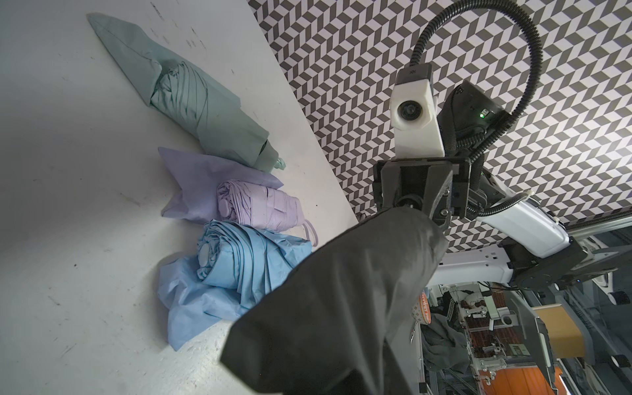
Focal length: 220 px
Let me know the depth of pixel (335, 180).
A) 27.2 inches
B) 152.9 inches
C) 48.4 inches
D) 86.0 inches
A)
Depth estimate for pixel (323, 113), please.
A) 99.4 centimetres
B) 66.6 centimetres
B)
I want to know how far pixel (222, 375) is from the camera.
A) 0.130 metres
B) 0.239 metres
B)
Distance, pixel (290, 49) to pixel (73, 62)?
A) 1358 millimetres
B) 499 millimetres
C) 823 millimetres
B)
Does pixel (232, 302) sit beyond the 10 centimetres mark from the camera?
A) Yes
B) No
A)
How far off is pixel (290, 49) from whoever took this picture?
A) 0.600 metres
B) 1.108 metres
A)
